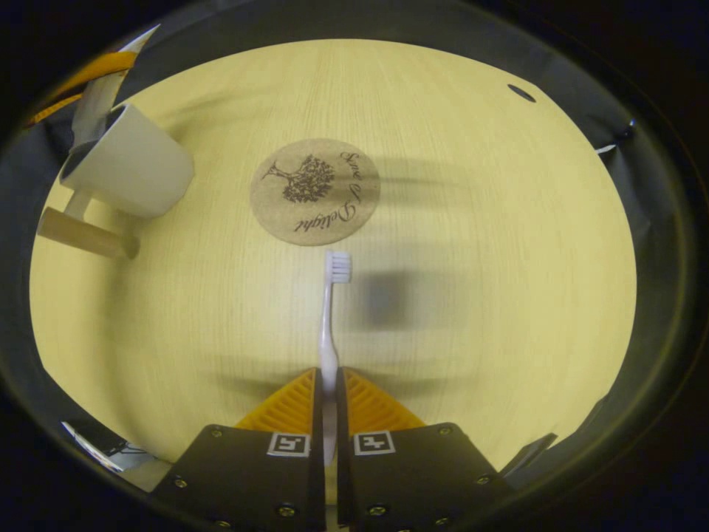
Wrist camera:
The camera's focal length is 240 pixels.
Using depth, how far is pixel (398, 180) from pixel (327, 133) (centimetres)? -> 7.4 cm
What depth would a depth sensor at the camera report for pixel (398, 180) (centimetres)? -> 15.8 cm
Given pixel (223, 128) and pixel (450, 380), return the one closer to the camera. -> Pixel (450, 380)
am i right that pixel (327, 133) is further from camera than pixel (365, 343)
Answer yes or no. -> Yes
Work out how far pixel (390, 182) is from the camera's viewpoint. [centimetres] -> 15.8 cm
